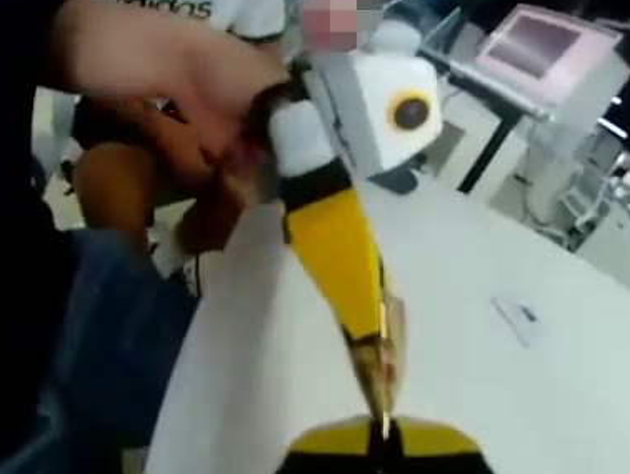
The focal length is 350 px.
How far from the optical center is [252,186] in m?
0.209

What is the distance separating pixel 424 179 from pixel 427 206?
0.279 ft

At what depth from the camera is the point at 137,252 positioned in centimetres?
36.4

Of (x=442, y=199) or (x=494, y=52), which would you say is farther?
(x=494, y=52)

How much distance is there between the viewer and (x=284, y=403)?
0.529 feet

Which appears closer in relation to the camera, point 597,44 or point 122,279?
point 122,279

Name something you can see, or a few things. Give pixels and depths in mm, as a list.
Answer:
- card [514,317]: 290 mm

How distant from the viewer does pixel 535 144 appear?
351.9 centimetres

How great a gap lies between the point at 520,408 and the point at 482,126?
1.840 m

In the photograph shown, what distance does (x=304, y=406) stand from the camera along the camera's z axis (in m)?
0.163

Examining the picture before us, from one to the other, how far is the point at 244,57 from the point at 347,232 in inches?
5.84

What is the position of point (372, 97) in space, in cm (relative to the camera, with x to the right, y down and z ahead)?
(2.8, -7.4, 17.4)

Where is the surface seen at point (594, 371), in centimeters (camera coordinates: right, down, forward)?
(29.8, 14.5, 26.9)

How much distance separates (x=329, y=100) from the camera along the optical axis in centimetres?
17.2

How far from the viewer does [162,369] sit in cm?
30.3

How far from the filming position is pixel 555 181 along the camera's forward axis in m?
2.911

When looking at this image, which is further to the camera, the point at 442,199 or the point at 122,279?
the point at 442,199

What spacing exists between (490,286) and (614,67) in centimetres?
457.3
